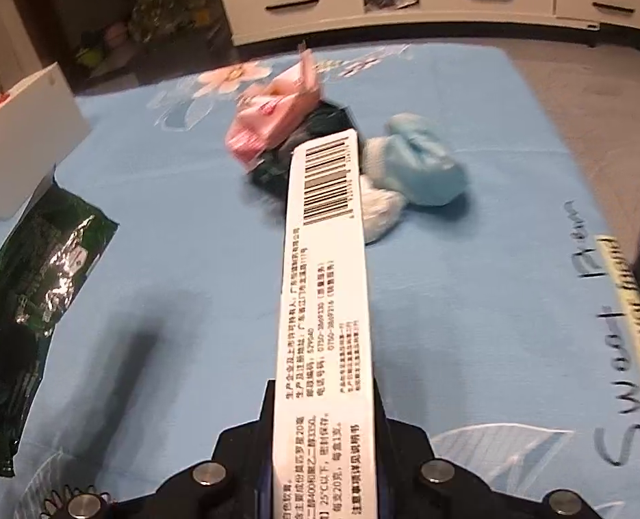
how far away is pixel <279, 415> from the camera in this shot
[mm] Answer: 90
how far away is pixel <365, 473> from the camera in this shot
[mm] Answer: 75
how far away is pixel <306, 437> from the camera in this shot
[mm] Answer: 84
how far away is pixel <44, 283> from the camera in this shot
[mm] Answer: 161
